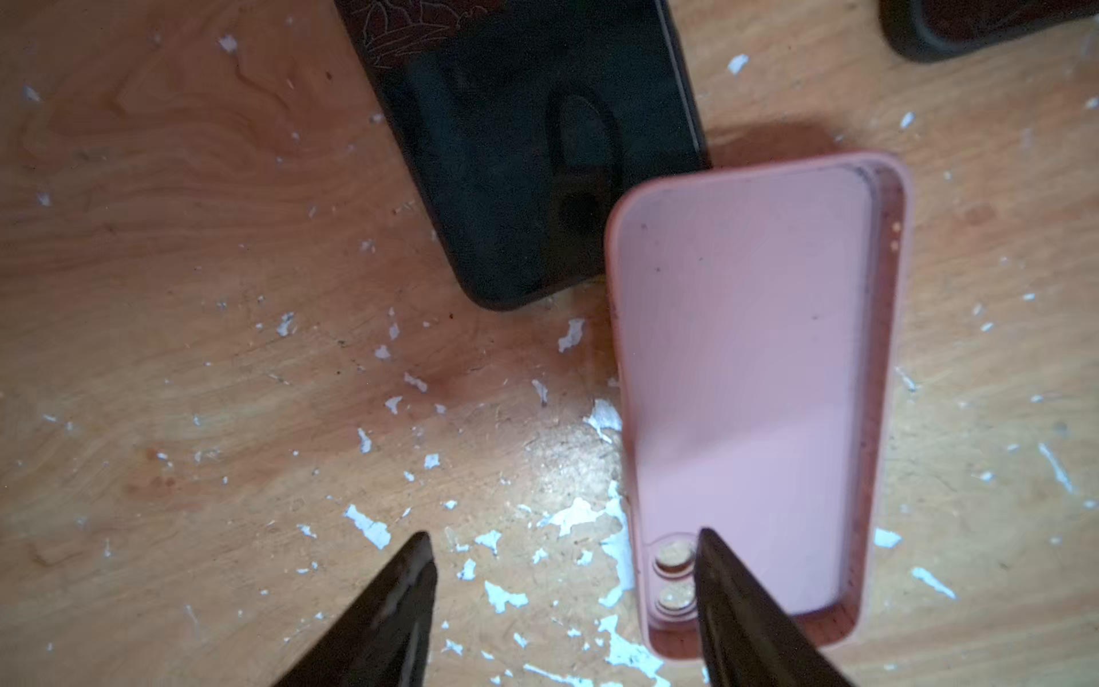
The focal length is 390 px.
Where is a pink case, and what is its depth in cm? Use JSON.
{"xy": [757, 259], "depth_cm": 10.6}
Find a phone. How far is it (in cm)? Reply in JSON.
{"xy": [536, 98], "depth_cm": 9.8}
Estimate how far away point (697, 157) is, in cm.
9.9
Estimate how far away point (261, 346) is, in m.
0.128
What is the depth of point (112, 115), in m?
0.113
